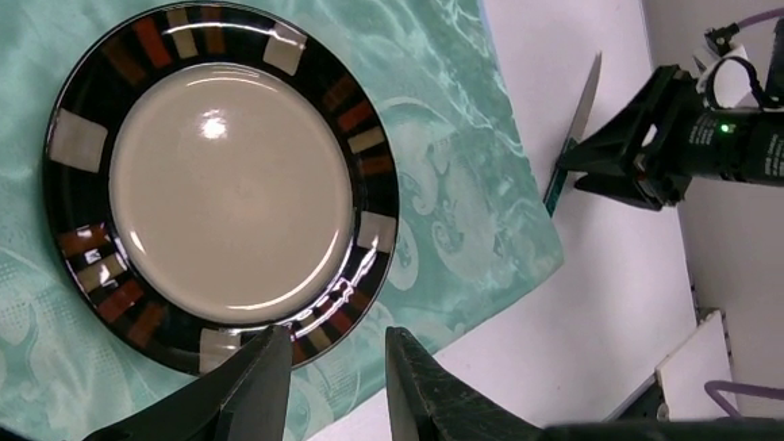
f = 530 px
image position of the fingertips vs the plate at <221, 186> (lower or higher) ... lower
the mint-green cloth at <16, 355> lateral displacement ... left by 16 cm
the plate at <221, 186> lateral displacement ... left by 8 cm
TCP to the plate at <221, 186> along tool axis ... 17 cm
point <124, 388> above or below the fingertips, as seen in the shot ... below
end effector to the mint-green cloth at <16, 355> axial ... 5 cm
